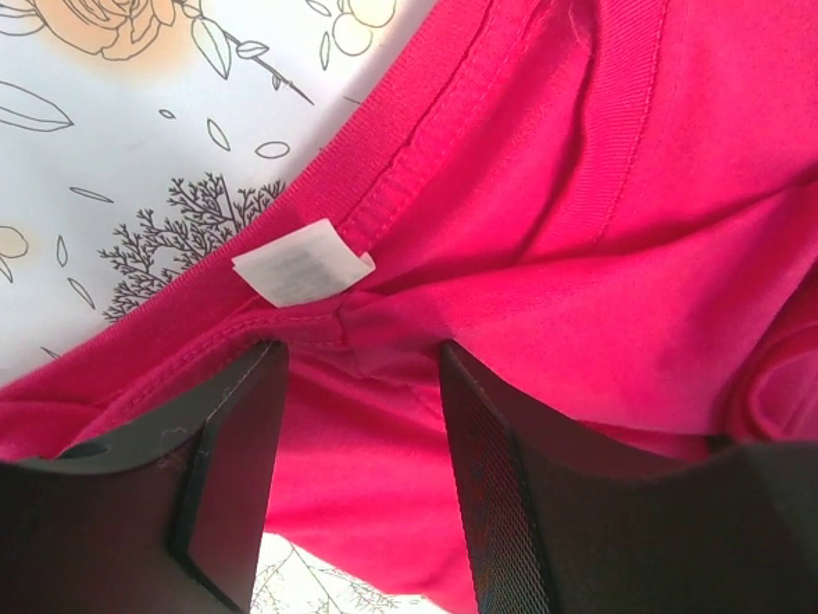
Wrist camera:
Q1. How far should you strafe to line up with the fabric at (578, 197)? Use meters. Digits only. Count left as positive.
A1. -0.055

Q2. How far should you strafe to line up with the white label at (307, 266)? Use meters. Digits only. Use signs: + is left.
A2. 0.012

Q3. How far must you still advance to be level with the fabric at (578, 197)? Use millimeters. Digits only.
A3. 21

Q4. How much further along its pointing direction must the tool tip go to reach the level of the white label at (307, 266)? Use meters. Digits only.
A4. 0.005

